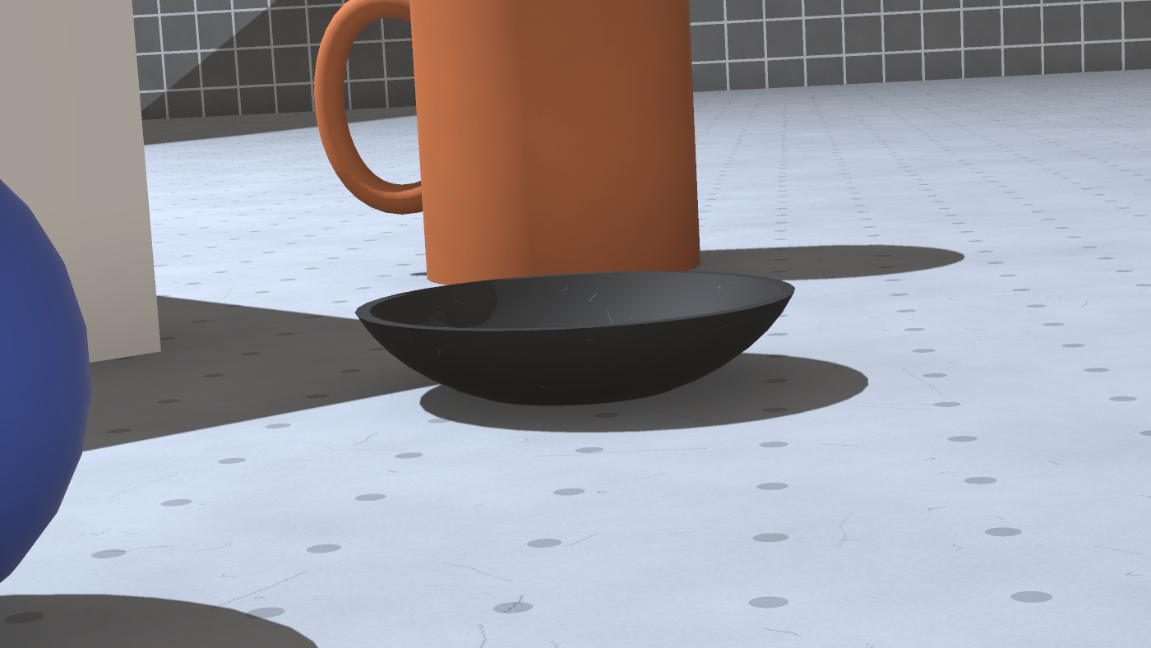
**Question:** How far is the bowl at pixel <576, 350> from me, looking through this camera in inches? Number only.
**Answer:** 14.7

**Question:** Which of these is closer to the viewer: the surface at <853, 69> or the mug at pixel <534, 134>?
**Answer:** mug at pixel <534, 134>

**Question:** What's the z-distance of the surface at <1048, 600> from the camera in inches? Number only.
**Answer:** 9.6

**Question:** Report the point-to-point distance between the bowl at pixel <576, 350> and the mug at pixel <534, 134>. Report lengths in inches. Number only.
**Answer:** 9.1

**Question:** Find the distance between the surface at <590, 108> and the camera. Report lengths in inches. Number only.
**Answer:** 23.4

